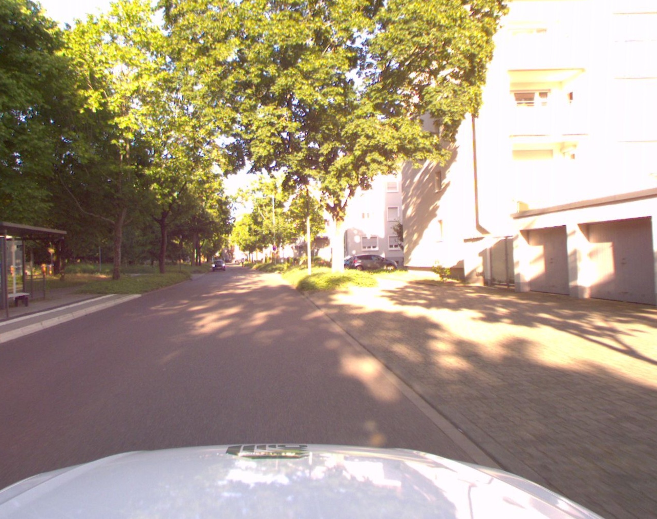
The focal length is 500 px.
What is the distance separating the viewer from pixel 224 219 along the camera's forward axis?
63.7 metres

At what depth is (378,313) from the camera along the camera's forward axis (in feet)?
41.0

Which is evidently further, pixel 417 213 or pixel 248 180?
pixel 248 180

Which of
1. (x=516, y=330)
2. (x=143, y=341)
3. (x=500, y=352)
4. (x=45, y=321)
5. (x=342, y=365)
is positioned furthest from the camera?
(x=45, y=321)

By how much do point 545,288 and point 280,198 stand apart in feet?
171

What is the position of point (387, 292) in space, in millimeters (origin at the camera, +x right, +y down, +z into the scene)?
(1969, 1138, 18263)

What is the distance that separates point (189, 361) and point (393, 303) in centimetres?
825

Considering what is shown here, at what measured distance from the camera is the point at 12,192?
1712 centimetres

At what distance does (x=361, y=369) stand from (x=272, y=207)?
6158cm

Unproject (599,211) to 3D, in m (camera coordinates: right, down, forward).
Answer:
(6.38, -1.15, 13.00)

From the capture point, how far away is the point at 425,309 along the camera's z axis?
12.7 metres

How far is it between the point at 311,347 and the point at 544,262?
33.7ft

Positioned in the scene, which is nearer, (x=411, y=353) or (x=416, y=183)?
(x=411, y=353)

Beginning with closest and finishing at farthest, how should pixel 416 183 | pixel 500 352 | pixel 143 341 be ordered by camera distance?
pixel 500 352 → pixel 143 341 → pixel 416 183

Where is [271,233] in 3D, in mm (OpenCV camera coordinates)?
(-7041, -2987, 57780)

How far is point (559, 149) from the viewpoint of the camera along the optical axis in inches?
953

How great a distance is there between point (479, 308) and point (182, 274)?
2642cm

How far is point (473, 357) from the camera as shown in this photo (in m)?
7.20

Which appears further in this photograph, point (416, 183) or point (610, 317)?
point (416, 183)

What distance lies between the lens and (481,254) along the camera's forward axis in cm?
2110

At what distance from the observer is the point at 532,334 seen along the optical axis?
871 centimetres

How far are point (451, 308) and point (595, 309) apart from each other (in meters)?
2.93

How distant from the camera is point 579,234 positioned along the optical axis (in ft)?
45.6
